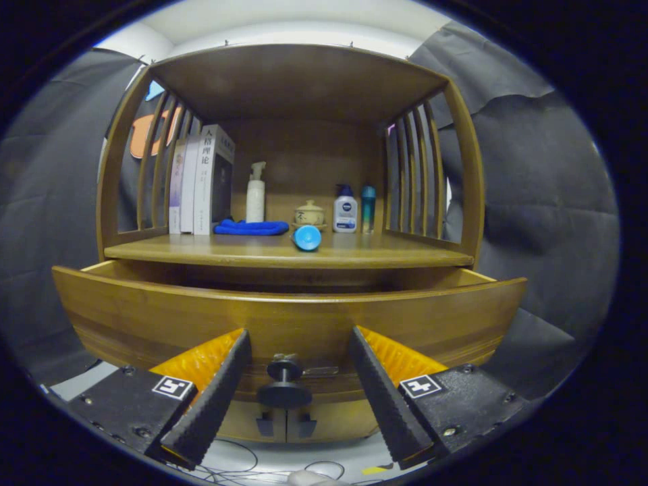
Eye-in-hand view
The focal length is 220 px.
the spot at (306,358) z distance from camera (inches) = 5.7
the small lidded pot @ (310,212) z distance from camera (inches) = 19.5
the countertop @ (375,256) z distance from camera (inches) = 10.2
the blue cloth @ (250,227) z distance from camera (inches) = 16.4
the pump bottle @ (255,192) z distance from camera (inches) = 19.7
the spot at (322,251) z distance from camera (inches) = 11.0
